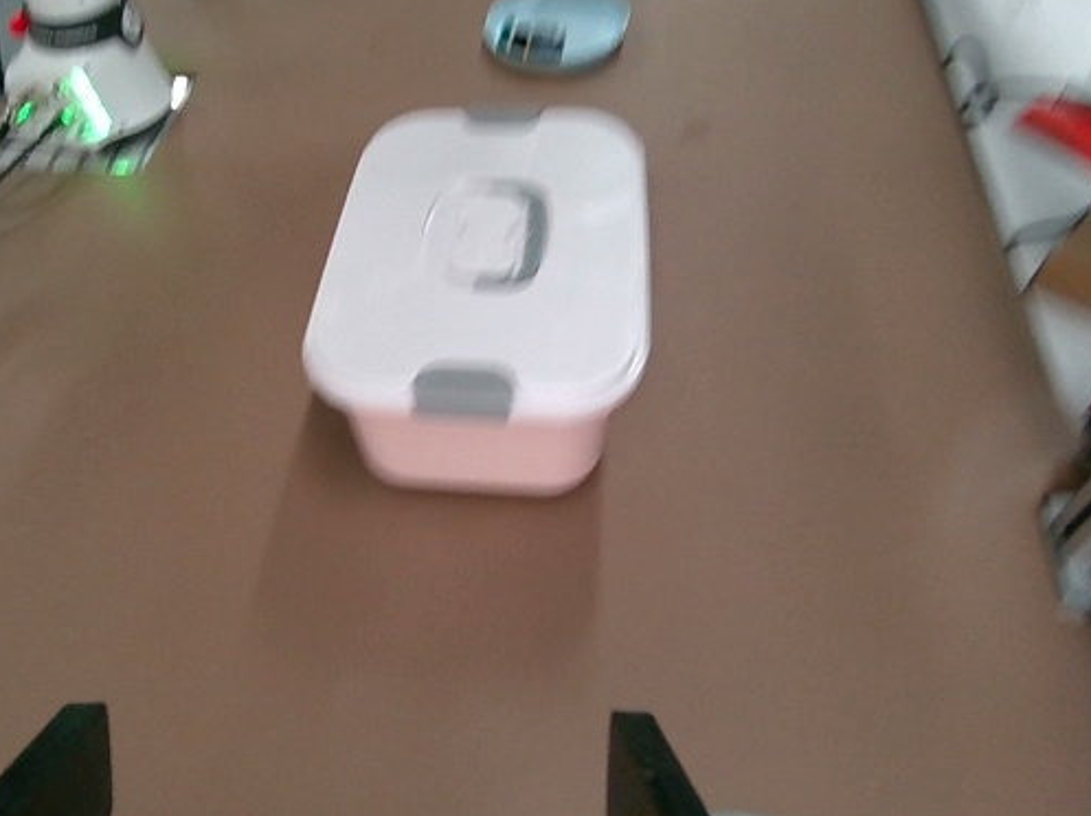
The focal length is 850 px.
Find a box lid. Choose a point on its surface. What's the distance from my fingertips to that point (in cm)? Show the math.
Where the fingertips would meet: at (366, 729), depth ~ 16.4 cm
Box lid: at (488, 273), depth ~ 62.1 cm
Forward = object depth - fingertip depth = 62.1 - 16.4 = 45.7 cm
Right of the fingertips ~ 5.9 cm
Down from the fingertips ~ -16.7 cm
Distance = sqrt(forward**2 + right**2 + down**2) = sqrt(45.7**2 + 5.9**2 + (-16.7)**2) = 49.0 cm
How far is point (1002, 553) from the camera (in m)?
0.611
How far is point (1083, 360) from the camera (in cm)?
70.8
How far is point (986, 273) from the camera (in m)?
0.781
